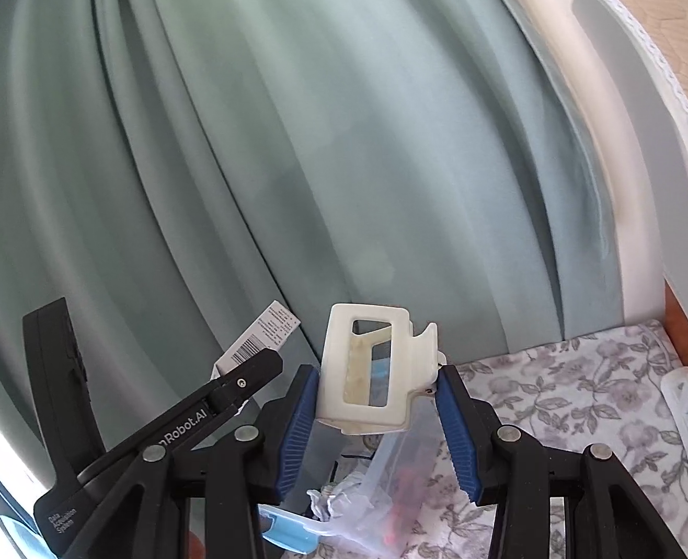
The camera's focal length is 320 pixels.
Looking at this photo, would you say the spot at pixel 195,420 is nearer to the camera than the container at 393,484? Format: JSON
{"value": true}
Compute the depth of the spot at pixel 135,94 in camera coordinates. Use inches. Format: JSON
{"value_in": 17.7}
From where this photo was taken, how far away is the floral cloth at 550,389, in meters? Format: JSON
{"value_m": 0.429}
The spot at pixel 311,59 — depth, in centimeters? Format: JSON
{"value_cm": 42.2}
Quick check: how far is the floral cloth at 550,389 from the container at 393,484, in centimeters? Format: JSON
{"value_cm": 30.5}
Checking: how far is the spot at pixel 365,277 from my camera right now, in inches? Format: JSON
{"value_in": 21.6}
